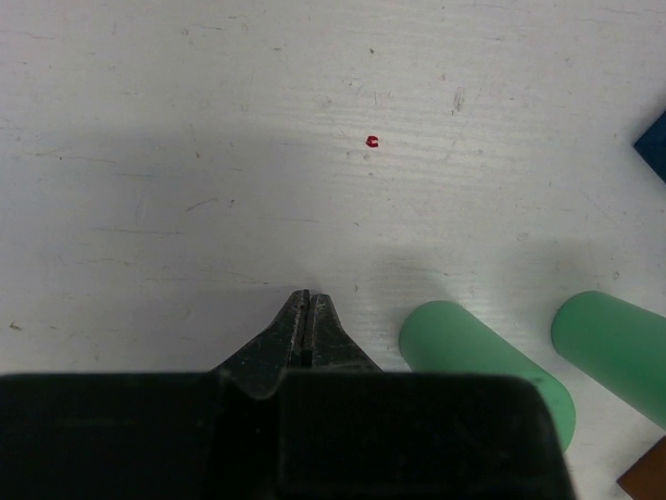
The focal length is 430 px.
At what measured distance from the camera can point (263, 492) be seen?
64 millimetres

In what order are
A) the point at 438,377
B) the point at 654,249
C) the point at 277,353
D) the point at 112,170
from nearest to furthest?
the point at 438,377, the point at 277,353, the point at 112,170, the point at 654,249

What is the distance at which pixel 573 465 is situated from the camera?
17.5cm

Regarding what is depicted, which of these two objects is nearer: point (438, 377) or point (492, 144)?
point (438, 377)

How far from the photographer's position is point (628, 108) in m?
0.150

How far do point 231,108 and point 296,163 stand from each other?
2.7cm

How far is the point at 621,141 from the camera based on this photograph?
0.152 metres

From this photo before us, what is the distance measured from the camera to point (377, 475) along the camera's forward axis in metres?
0.030

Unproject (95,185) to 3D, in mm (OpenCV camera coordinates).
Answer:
(-79, -21, 139)

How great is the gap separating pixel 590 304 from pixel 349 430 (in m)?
0.152

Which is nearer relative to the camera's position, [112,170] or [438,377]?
[438,377]

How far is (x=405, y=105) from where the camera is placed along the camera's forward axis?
143 mm

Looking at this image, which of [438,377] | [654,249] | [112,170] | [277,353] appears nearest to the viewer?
[438,377]

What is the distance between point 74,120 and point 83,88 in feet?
0.034

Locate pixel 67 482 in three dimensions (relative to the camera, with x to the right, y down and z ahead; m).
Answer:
(-0.019, 0.016, 0.029)

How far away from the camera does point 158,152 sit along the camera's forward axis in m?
0.139

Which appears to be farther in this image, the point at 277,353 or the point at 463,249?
the point at 463,249

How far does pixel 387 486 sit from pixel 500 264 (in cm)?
14.0

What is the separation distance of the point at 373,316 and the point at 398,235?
31 mm

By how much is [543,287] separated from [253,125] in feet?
0.394

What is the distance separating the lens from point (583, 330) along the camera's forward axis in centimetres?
14.6

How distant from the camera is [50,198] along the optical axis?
139 mm

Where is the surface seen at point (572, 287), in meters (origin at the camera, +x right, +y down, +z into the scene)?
(0.090, 0.014, 0.160)
